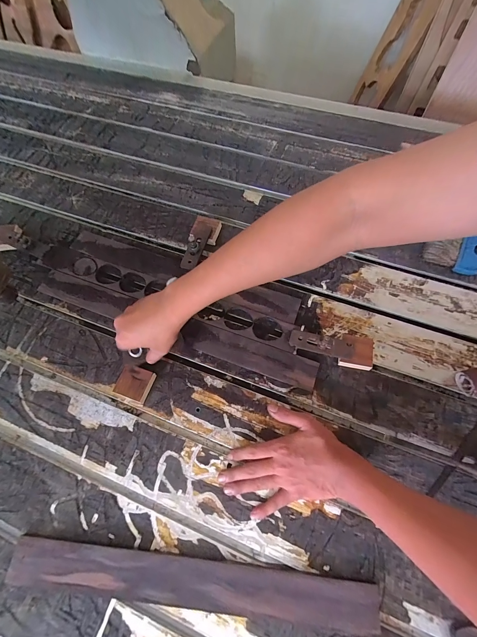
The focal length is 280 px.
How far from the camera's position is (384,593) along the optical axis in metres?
0.336

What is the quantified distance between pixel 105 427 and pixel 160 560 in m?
0.191

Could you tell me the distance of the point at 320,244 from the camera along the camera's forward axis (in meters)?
0.284

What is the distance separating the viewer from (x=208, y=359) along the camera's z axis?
460mm

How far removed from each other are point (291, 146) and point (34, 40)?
1628 millimetres

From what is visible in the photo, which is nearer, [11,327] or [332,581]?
[332,581]

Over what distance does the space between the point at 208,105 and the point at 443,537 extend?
910mm

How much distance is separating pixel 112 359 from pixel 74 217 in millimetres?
342

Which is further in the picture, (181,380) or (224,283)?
(181,380)

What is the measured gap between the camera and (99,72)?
78.9 centimetres

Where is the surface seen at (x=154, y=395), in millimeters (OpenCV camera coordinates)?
(-134, 122, 440)

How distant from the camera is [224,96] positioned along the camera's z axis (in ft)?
2.347

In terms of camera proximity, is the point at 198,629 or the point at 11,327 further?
the point at 11,327

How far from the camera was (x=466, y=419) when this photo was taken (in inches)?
16.05

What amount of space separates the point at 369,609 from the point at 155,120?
3.282 ft

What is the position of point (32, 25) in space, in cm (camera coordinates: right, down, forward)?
(-97.5, -138.2, 130.2)

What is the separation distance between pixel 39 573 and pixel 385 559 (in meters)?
0.439

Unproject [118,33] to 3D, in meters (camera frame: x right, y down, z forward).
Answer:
(-0.332, -0.790, 0.765)

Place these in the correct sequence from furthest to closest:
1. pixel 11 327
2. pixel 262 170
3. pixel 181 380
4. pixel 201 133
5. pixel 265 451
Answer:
pixel 201 133 > pixel 262 170 > pixel 11 327 > pixel 181 380 > pixel 265 451

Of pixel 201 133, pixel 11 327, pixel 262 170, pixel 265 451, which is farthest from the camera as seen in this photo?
pixel 201 133

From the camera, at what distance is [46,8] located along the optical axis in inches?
48.50

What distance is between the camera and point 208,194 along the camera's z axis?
60.2 centimetres

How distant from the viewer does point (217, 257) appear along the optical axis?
1.052 feet
